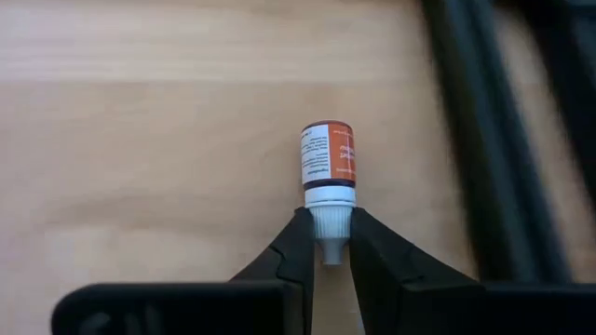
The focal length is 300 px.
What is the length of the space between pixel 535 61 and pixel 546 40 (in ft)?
0.034

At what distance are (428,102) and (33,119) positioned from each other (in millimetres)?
166

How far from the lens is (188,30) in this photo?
139 mm

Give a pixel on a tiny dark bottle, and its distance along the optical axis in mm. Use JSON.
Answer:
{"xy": [328, 158], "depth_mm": 101}

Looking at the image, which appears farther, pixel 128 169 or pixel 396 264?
pixel 128 169

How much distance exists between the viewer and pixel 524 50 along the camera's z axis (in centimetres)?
14.3

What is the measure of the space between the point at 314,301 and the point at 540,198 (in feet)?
0.290

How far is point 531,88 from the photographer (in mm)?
137

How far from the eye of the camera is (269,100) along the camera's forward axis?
0.425 ft

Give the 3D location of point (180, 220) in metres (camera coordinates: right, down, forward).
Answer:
(-0.044, 0.019, 0.111)

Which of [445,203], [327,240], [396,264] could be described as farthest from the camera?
[445,203]

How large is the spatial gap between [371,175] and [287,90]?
0.168 ft

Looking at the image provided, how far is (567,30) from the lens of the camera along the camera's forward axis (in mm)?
133

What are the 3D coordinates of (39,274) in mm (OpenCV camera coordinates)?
(-89, 36, 103)

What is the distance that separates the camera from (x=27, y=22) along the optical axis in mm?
135

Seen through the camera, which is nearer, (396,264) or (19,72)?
(396,264)

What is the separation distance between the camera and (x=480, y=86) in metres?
0.122

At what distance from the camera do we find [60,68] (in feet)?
0.423
